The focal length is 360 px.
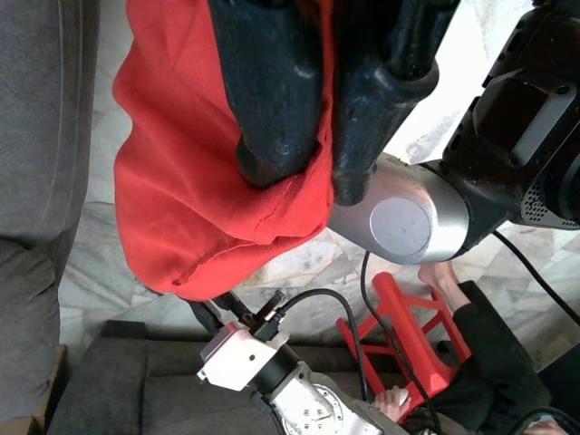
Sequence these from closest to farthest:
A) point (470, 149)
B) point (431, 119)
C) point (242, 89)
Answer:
1. point (242, 89)
2. point (470, 149)
3. point (431, 119)

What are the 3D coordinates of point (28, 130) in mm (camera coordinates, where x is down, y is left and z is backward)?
(-99, 312, -419)

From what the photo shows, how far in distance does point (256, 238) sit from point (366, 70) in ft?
0.147

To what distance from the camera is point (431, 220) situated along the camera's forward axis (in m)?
0.292

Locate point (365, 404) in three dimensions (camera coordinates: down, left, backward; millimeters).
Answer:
(192, -74, -361)

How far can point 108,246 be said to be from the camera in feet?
3.411

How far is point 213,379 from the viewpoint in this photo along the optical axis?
28.4cm

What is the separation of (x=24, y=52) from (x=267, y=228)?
438 mm

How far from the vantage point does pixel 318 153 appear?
6.8 cm

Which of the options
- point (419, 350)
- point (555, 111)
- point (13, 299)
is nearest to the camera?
point (555, 111)

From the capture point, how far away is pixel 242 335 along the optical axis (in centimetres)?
28.5

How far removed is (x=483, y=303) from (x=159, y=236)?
1221mm

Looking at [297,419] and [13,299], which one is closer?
[297,419]

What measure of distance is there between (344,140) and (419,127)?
3.409ft

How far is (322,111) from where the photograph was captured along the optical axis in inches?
2.53

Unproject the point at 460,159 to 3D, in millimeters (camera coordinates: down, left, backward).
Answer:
(-46, -139, -295)

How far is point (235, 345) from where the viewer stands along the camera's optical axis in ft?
0.932

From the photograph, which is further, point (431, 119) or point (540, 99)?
point (431, 119)

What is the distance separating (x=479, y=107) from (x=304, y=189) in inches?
10.28

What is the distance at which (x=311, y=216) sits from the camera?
78 mm

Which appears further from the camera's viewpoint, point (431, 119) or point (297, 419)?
point (431, 119)

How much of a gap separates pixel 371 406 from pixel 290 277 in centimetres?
94.2

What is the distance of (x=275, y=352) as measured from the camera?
0.300m
